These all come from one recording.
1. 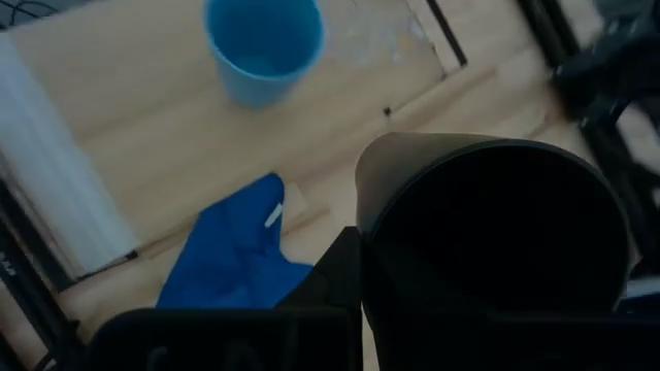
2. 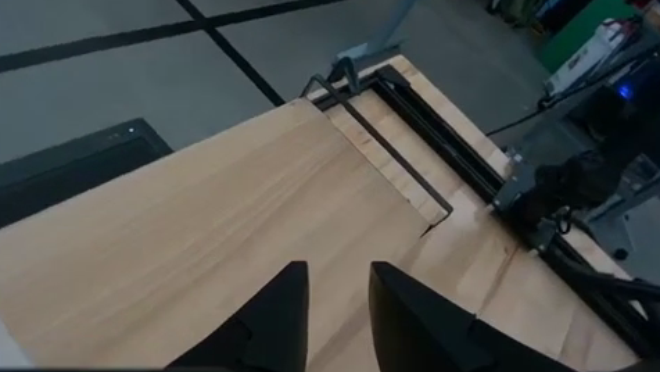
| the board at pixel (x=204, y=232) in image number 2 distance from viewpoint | 0.347 m. |
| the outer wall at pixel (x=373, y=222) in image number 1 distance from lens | 0.096 m. |
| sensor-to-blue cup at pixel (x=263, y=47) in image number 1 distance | 0.289 m. |
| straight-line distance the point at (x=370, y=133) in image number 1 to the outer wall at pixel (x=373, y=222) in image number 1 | 0.421 m. |
